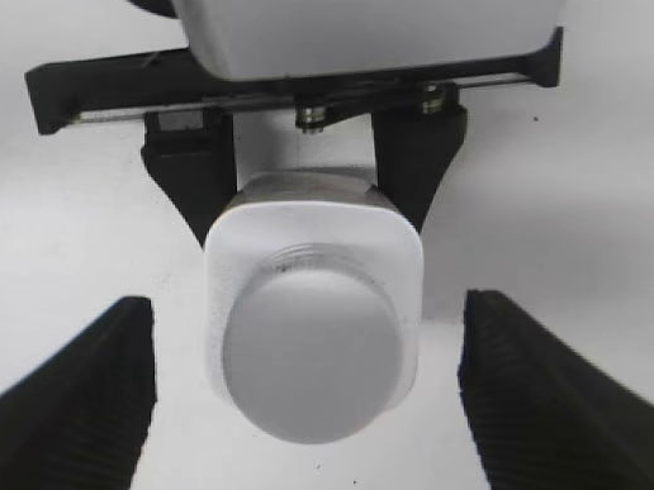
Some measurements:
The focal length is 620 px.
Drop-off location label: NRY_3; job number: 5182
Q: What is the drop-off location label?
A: NRY_3
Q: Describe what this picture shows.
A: A white container with a round lid sits between the dark fingers of a gripper, above a pale surface.
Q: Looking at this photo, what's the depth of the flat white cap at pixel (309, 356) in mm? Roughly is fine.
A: 129 millimetres, roughly.
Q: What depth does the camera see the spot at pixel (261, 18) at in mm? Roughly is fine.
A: It's about 98 millimetres away.
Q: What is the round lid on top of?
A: A squarish white container
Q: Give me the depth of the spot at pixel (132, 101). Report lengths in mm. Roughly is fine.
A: Maybe 174 millimetres.
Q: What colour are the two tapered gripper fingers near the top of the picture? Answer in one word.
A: Black
